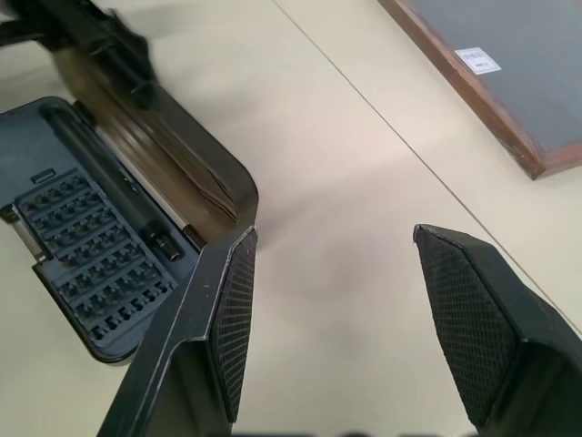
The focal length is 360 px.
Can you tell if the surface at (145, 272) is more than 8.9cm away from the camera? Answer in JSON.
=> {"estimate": true}
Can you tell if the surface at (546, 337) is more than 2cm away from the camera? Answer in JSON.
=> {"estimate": true}
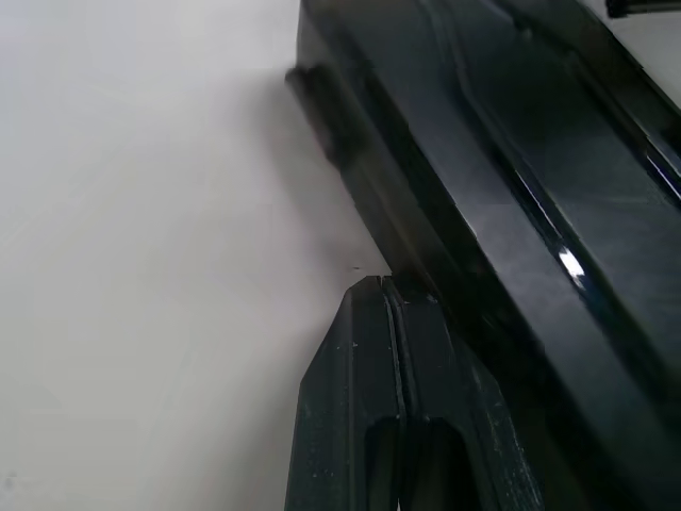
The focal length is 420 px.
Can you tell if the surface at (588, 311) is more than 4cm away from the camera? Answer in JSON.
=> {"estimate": true}
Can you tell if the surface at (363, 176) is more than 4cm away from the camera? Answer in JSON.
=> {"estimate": true}
